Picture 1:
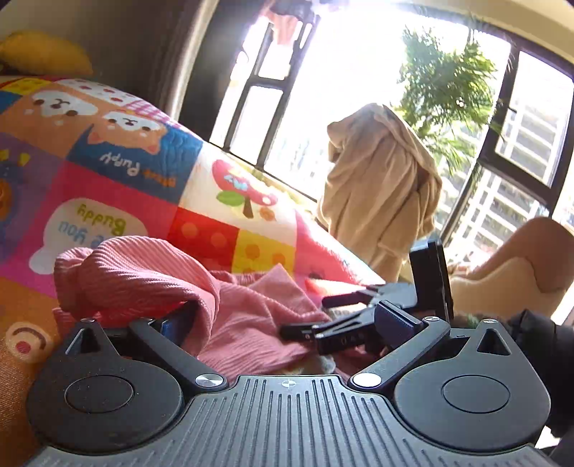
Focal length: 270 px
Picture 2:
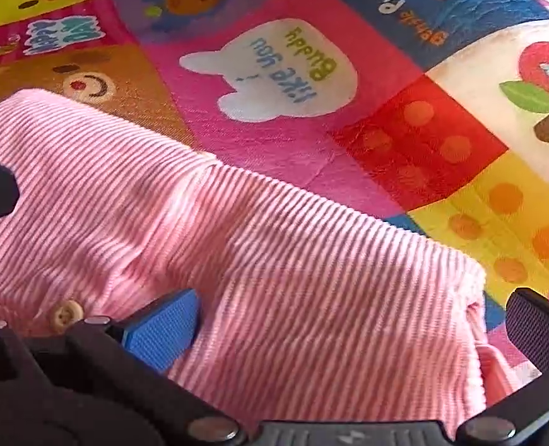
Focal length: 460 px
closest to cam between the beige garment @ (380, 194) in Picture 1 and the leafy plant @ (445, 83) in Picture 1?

Of the beige garment @ (380, 194) in Picture 1 and the leafy plant @ (445, 83) in Picture 1, the one in front from the camera's view is the beige garment.

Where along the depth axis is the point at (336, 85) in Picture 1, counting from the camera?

The scene depth at the point at (336, 85) in Picture 1 is 224.3cm.

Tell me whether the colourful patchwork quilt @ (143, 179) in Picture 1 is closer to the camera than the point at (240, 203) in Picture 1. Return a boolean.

true

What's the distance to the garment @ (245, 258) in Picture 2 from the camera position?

Relative to the camera, the garment @ (245, 258) in Picture 2 sits at a depth of 17.1cm.

